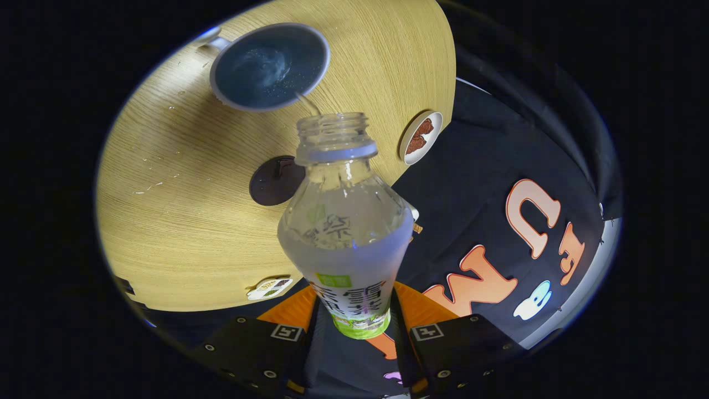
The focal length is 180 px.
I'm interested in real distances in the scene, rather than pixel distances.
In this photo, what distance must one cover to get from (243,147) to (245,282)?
48.5 centimetres

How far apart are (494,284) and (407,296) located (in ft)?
1.957

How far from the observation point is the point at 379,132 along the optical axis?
37.4 cm

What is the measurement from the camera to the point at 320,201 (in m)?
0.071

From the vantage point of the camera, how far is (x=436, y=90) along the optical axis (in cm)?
36.5

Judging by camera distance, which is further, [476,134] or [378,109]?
[476,134]

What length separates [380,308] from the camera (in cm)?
10.8

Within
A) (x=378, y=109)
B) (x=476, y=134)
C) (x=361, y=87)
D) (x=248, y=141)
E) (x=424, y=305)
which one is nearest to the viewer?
(x=424, y=305)

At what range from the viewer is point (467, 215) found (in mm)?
547

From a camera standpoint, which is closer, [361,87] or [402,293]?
[402,293]

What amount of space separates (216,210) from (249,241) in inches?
5.78

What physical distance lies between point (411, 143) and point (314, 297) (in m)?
0.467

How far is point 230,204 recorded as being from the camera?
0.233 meters

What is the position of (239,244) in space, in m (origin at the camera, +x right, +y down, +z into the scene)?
(-0.255, 0.092, 0.317)

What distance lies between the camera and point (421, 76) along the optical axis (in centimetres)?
28.8

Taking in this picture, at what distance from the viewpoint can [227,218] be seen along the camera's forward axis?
24.7cm

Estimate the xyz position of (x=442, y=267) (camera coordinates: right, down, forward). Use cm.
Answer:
(27.3, 23.3, 52.7)

